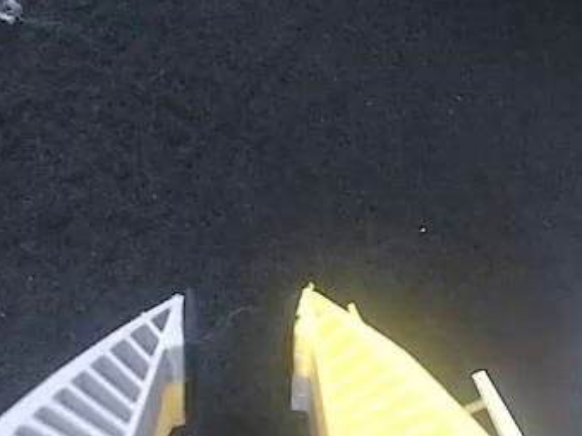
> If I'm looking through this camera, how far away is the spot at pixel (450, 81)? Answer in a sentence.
From the lens, the spot at pixel (450, 81) is about 26 centimeters away.
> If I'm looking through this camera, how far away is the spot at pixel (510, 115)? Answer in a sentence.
From the lens, the spot at pixel (510, 115) is about 26 centimeters away.
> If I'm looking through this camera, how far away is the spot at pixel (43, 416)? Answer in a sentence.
From the lens, the spot at pixel (43, 416) is about 11 centimeters away.
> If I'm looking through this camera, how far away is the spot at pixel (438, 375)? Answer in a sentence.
From the lens, the spot at pixel (438, 375) is about 21 centimeters away.
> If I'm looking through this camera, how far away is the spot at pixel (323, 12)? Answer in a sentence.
From the lens, the spot at pixel (323, 12) is about 25 centimeters away.
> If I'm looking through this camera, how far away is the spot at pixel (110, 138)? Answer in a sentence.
From the lens, the spot at pixel (110, 138) is about 20 centimeters away.
